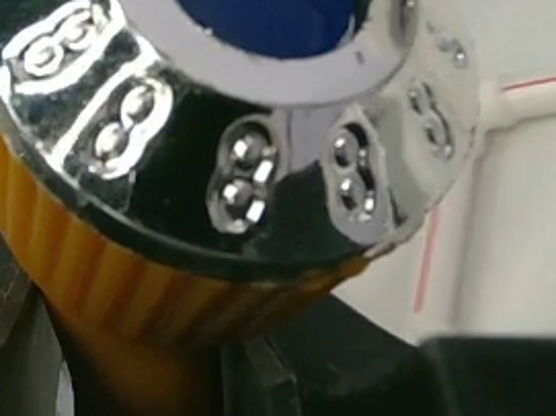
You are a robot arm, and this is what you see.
I need the actual distance from the spot at pixel (325, 320) to the spot at pixel (54, 279), not the on-screen one. Answer in cm. Roughly is fine. Reply in plain English.
The direct distance between the spot at pixel (325, 320) and the spot at pixel (54, 279) works out to 3 cm.
Could you work out the distance between the spot at pixel (470, 177) and the spot at pixel (195, 187)? Answer in cm. Roughly is fine. Reply in plain English.
Measured point to point, the spot at pixel (470, 177) and the spot at pixel (195, 187) are 47 cm apart.
Identify the one closer to the camera: the spot at pixel (470, 177) or the spot at pixel (54, 279). Reply in plain English.
For the spot at pixel (470, 177) versus the spot at pixel (54, 279), closer to the camera is the spot at pixel (54, 279).
Looking at this photo, what's the depth of the spot at pixel (511, 287)? Answer in cm. Roughly is fine. Reply in plain English.
From the lens, the spot at pixel (511, 287) is about 48 cm away.
Checking: how far is the spot at pixel (29, 48) from my camera right now? Answer in cm. Roughly is fine. Reply in plain English.
The distance between the camera and the spot at pixel (29, 48) comes out to 6 cm.
